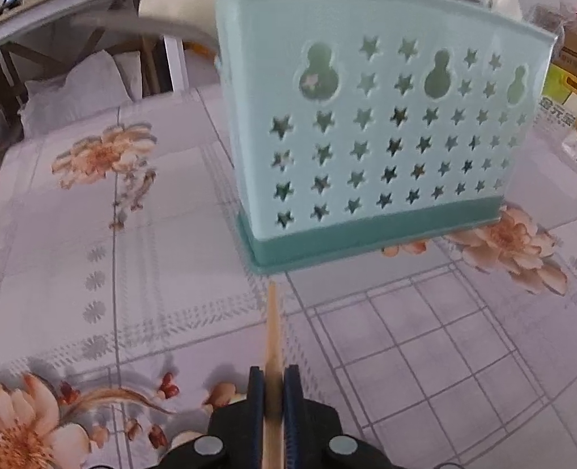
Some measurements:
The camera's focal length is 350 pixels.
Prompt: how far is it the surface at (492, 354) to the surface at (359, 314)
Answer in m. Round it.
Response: 0.07m

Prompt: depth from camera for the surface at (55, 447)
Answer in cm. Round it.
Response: 11cm

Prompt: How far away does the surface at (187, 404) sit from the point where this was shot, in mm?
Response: 130mm

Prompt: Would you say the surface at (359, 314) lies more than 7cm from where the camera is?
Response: Yes

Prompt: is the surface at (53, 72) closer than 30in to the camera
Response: No

